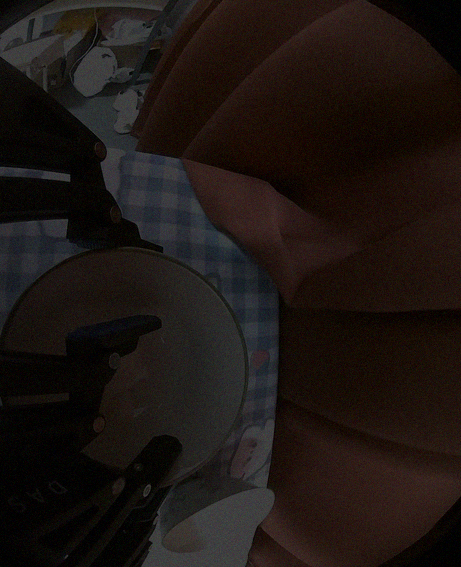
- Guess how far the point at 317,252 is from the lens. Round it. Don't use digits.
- Seven inches.
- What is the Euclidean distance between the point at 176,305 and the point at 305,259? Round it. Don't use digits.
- Four inches.
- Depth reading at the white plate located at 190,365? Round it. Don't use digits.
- Five inches.
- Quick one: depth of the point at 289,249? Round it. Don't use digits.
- Seven inches.
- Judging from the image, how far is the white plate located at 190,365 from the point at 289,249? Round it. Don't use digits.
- Five inches.
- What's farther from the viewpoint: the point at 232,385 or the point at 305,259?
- The point at 305,259.
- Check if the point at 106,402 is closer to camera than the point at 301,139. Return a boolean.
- True
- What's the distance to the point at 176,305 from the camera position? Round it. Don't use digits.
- Five inches.
